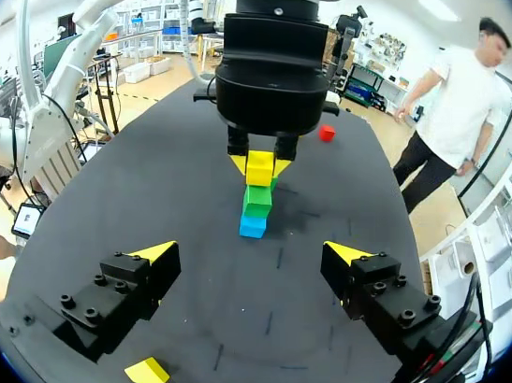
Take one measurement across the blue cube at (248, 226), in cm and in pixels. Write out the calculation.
Physical span ≈ 3.2 cm
Endpoints: (239, 225), (265, 228)
Apparent span = √((265 − 239)² + (228 − 225)²) = 26 px
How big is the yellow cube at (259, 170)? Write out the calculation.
Physical span ≈ 4.1 cm
Endpoints: (258, 185), (261, 151)
Apparent span = √((261 − 258)² + (185 − 151)²) = 34 px
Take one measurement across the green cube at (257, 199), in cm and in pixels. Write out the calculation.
Physical span ≈ 3.8 cm
Endpoints: (256, 217), (259, 186)
Apparent span = √((259 − 256)² + (217 − 186)²) = 31 px
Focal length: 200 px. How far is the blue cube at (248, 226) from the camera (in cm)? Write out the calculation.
Depth = focal length × physical span / apparent span = 200 × 3.2 / 26 = 24.6 cm
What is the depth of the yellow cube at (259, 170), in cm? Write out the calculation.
Depth = focal length × physical span / apparent span = 200 × 4.1 / 34 = 24.1 cm
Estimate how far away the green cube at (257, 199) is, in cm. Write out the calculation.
Depth = focal length × physical span / apparent span = 200 × 3.8 / 31 = 24.5 cm
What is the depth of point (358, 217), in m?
0.321
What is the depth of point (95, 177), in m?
0.263
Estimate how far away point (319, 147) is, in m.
0.455
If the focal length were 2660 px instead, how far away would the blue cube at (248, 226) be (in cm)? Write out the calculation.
Depth = focal length × physical span / apparent span = 2660 × 3.2 / 26 = 327.4 cm
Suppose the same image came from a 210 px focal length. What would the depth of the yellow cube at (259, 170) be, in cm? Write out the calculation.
Depth = focal length × physical span / apparent span = 210 × 4.1 / 34 = 25.3 cm
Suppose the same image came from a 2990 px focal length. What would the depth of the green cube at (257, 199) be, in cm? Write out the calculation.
Depth = focal length × physical span / apparent span = 2990 × 3.8 / 31 = 366.5 cm
